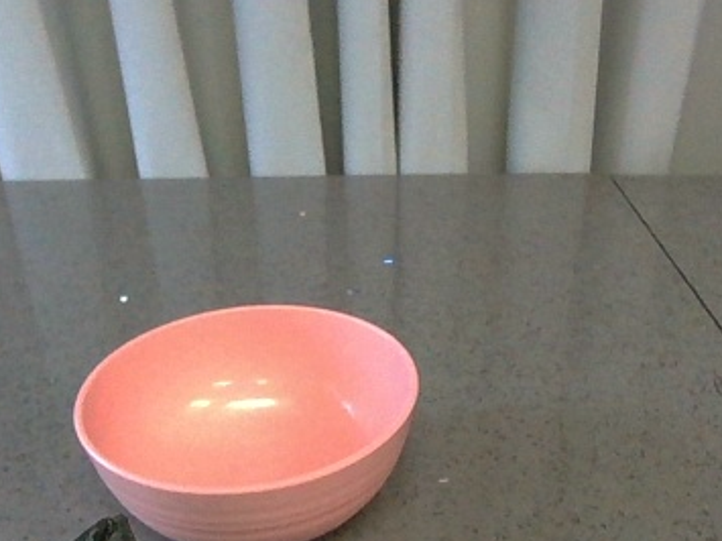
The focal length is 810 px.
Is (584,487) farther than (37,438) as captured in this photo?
No

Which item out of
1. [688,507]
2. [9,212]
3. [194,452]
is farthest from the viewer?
[9,212]

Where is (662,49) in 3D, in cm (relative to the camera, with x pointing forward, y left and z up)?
(68.2, -24.8, 18.1)

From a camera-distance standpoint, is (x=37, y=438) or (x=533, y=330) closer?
(x=37, y=438)

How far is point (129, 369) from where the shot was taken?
0.351 metres

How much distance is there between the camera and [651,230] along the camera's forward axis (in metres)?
0.605

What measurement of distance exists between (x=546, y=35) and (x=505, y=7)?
0.043 m

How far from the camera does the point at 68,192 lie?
70.7cm

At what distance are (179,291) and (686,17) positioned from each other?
1.512ft

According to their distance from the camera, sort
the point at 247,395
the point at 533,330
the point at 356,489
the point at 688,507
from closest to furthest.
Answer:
the point at 356,489 < the point at 688,507 < the point at 247,395 < the point at 533,330

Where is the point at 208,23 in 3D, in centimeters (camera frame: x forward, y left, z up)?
(70.6, 12.8, 20.7)

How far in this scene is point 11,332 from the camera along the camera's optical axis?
19.19 inches

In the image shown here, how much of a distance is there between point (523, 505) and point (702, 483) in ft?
0.266

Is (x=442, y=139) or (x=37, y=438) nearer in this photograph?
(x=37, y=438)

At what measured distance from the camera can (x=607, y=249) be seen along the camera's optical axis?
1.890ft

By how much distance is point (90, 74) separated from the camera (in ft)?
2.395

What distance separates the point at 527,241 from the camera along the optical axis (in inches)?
23.40

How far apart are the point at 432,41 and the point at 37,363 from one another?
1.323 feet

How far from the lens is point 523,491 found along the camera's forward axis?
1.120 ft

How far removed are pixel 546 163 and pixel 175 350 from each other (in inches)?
17.72

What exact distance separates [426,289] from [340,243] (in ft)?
0.319

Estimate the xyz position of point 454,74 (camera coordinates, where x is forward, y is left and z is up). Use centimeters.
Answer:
(69.3, -7.8, 16.2)

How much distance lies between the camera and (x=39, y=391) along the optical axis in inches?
16.76
